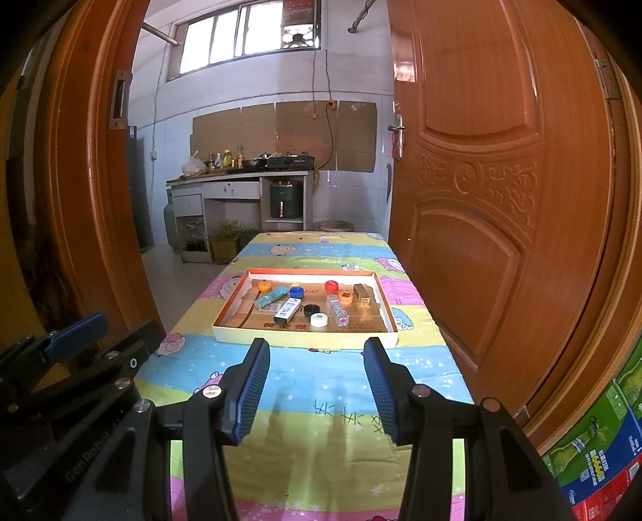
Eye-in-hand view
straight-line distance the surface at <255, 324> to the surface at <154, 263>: 89.0 inches
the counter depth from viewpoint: 62.8 inches
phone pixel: no phone visible
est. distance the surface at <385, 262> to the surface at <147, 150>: 114.6 inches
